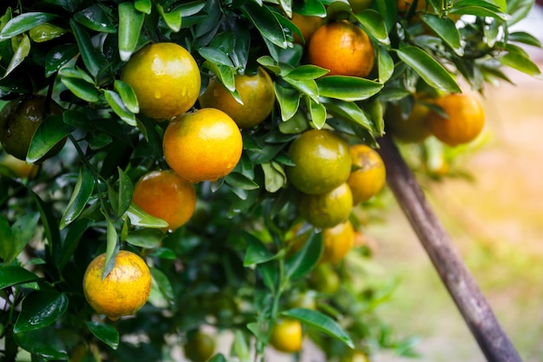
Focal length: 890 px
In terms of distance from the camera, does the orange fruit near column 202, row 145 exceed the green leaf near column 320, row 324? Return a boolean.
False

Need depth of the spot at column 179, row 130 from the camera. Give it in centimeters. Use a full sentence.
The spot at column 179, row 130 sits 71.5 cm from the camera.

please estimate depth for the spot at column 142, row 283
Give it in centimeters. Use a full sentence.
The range from the camera to the spot at column 142, row 283 is 72.0 cm.

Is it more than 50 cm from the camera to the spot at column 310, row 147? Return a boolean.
True

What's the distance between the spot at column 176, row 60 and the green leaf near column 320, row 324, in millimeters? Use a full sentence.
A string stretched from the spot at column 176, row 60 to the green leaf near column 320, row 324 would measure 321 mm.

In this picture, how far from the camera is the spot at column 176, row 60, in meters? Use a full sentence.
The distance from the camera to the spot at column 176, row 60 is 0.681 m.

